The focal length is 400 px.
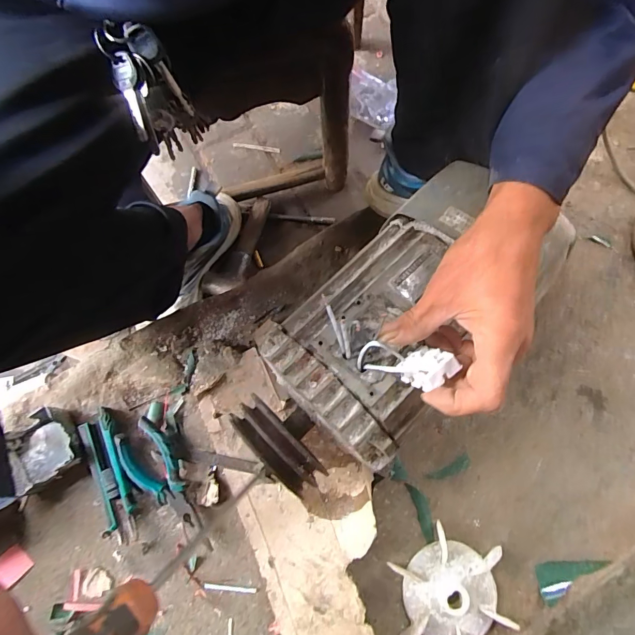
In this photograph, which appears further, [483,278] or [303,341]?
[303,341]

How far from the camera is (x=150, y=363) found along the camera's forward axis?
510 millimetres

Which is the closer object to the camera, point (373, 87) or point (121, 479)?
point (121, 479)

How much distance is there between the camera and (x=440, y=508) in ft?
1.514

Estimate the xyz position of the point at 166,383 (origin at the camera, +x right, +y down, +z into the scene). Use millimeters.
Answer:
(-190, 83, 504)

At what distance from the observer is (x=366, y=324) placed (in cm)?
34.4

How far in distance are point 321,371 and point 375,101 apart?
682 millimetres

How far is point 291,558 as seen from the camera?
441 millimetres

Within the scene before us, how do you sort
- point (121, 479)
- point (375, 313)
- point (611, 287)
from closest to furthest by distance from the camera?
point (375, 313) → point (121, 479) → point (611, 287)

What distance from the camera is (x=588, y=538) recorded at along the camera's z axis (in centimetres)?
45.1

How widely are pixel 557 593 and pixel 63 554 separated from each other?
1.802ft

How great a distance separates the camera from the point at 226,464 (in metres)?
0.475

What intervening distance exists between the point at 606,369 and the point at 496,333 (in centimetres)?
35.1

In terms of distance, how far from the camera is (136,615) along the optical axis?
0.649 feet

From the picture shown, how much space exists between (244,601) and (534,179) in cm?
49.1

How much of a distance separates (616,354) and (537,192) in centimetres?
35.9

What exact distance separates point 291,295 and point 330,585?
33.8cm

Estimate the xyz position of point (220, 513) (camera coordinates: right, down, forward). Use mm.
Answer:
(-111, 222, 457)

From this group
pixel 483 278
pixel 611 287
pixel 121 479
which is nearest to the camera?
pixel 483 278

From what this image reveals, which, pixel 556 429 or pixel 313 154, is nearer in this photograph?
pixel 556 429

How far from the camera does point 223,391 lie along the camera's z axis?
49.7cm

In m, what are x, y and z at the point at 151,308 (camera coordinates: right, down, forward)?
(-0.229, -0.012, 0.555)

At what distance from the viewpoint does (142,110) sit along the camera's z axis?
1.138 ft
